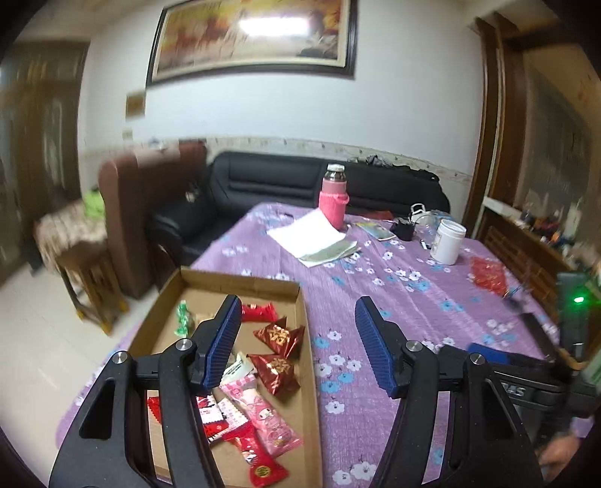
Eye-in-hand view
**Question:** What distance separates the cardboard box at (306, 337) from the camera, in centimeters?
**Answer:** 27.5 centimeters.

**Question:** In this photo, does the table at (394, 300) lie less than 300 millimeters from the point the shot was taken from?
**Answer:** No.

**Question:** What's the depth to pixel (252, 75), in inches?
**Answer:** 57.7 inches.

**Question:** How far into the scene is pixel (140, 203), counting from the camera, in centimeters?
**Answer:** 111.4 centimeters.

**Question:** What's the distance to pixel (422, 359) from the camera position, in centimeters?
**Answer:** 6.5 centimeters.

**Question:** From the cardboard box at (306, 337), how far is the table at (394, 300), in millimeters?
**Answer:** 213 millimeters.

